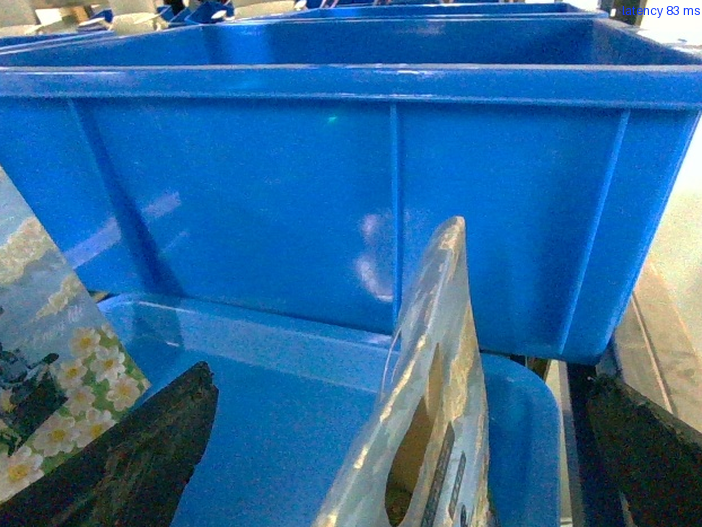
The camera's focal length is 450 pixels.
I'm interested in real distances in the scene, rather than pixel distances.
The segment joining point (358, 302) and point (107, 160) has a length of 176 mm.
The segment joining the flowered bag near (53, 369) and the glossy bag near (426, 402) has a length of 234 mm.
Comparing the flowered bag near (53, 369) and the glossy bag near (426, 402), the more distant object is the flowered bag.
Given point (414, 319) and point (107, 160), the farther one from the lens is point (107, 160).
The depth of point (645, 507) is 81 mm.
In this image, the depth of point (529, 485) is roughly 205 mm.
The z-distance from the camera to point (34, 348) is 242 mm.
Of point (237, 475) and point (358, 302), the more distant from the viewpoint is point (358, 302).
